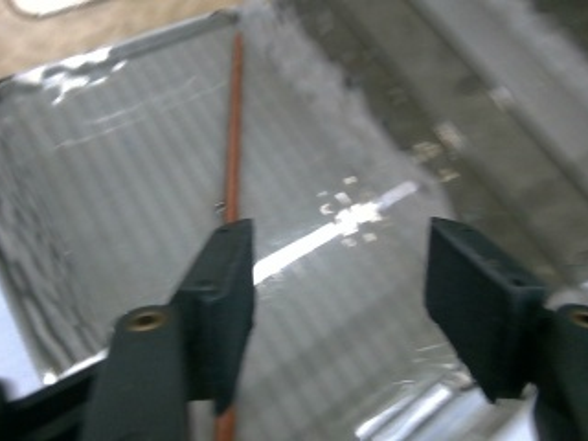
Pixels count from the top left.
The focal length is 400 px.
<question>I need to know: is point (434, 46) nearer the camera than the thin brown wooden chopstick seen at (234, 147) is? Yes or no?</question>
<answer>yes</answer>
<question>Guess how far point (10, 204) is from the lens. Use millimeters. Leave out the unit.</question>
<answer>149</answer>
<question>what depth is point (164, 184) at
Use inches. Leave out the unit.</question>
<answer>8.3</answer>
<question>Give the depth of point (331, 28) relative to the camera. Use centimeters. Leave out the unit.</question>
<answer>18.6</answer>
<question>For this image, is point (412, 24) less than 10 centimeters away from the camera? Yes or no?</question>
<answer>no</answer>
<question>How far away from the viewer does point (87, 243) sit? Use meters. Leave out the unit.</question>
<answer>0.193</answer>
